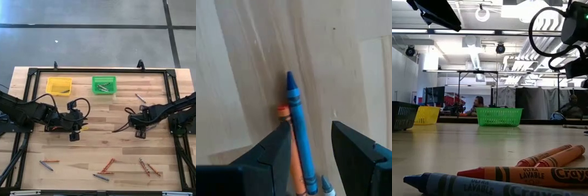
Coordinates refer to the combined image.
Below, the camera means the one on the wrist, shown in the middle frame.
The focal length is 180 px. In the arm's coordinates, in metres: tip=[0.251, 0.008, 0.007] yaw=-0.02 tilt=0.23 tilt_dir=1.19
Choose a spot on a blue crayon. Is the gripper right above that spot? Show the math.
Blue crayon: at (298, 133)
Spot straight below the gripper: (309, 119)
Error right in the image ≈ -0.009 m
Error up in the image ≈ -0.007 m
Image right, in the arm's axes = (cos(yaw), sin(yaw)) = (cos(-0.02), sin(-0.02)) = (1.000, -0.020)
Image up, in the arm's axes = (-sin(yaw), cos(yaw)) = (0.020, 1.000)
Move = error right * image right + error up * image up = -0.009 * (1.000, -0.020) + (-0.007) * (0.020, 1.000) = (-0.009, -0.007) m
New position = tip + move = (0.251, 0.008) + (-0.009, -0.007) = (0.242, 0.001) m
Distance to move = sqrt((-0.009)^2 + (-0.007)^2) = 0.011 m
Lined up (within 0.02 m)? 0.011 < 0.02, so yes
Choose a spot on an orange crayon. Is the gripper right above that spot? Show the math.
Orange crayon: at (296, 169)
Spot straight below the gripper: (309, 119)
Error right in the image ≈ -0.010 m
Error up in the image ≈ -0.034 m
Image right, in the arm's axes = (cos(yaw), sin(yaw)) = (cos(-0.02), sin(-0.02)) = (1.000, -0.020)
Image up, in the arm's axes = (-sin(yaw), cos(yaw)) = (0.020, 1.000)
Move = error right * image right + error up * image up = -0.010 * (1.000, -0.020) + (-0.034) * (0.020, 1.000) = (-0.011, -0.034) m
New position = tip + move = (0.251, 0.008) + (-0.011, -0.034) = (0.240, -0.026) m
Distance to move = sqrt((-0.011)^2 + (-0.034)^2) = 0.036 m
Lined up (within 0.02 m)? 0.036 >= 0.02, so no
